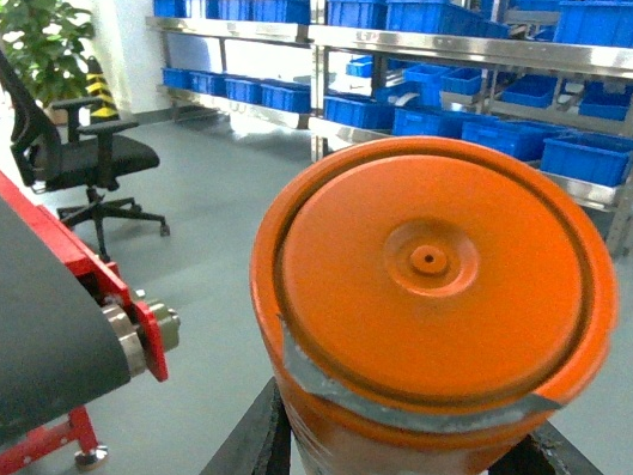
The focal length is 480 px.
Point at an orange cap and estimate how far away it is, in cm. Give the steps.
Pixel: (431, 318)
Endpoints: (302, 171), (521, 439)
Size in pixels = sqrt((521 - 302)^2 + (439 - 171)^2) = 346 px
True size ≈ 4.5 cm
Distance from the camera = focal length * true size / size in pixels = 480 * 4.5 / 346 = 6.2 cm
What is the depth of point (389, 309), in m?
0.06
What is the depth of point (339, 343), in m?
0.06
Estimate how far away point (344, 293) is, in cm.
6.2
